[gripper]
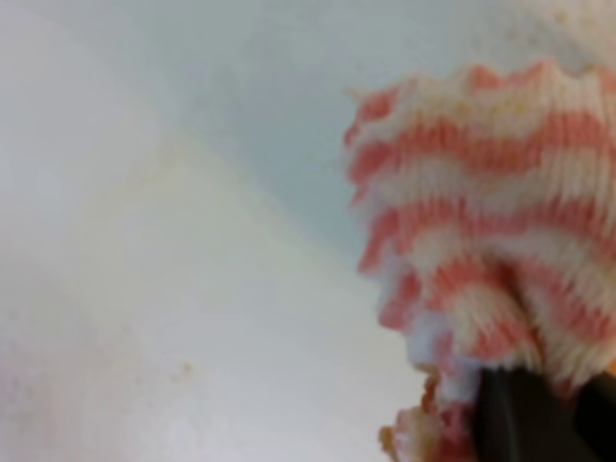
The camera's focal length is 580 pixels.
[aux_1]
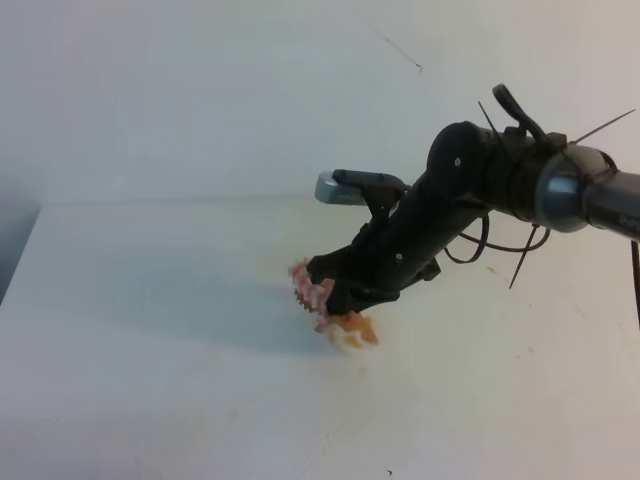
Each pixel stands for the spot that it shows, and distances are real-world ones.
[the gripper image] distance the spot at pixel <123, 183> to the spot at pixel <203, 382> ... 8.6cm
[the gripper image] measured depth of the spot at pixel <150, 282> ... 23.7cm
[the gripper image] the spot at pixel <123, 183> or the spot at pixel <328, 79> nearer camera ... the spot at pixel <328, 79>
